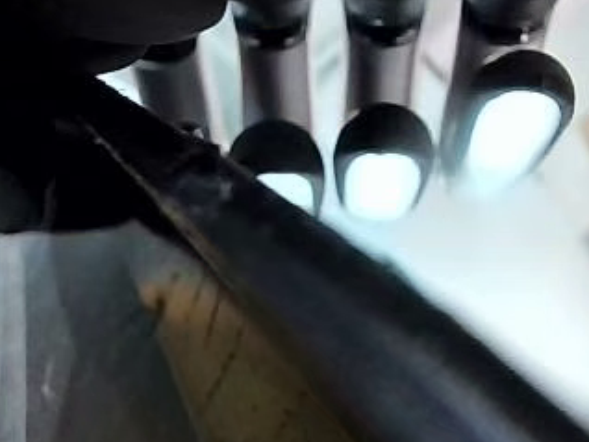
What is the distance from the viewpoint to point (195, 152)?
0.074 m

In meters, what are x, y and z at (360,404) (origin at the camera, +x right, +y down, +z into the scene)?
(0.006, 0.016, 0.049)

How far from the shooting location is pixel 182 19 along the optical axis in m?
0.074

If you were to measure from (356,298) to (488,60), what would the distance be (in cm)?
7.2

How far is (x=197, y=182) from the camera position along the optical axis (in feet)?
0.232

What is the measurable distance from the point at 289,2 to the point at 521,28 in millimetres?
44

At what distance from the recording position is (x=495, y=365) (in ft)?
0.172

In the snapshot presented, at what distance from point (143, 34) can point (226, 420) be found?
4.9 cm

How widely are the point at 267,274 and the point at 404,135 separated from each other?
0.068 m

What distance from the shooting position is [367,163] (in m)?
0.120

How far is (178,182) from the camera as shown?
2.83 inches

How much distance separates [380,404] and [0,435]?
68 millimetres

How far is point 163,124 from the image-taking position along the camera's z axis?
8.1 cm

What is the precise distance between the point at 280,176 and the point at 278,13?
1.27 inches

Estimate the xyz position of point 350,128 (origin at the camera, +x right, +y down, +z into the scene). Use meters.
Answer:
(0.012, -0.020, 0.123)

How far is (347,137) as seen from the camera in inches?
4.82

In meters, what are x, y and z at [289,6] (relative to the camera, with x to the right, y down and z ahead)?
(-0.001, -0.042, 0.108)

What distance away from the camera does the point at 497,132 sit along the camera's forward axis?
112 mm
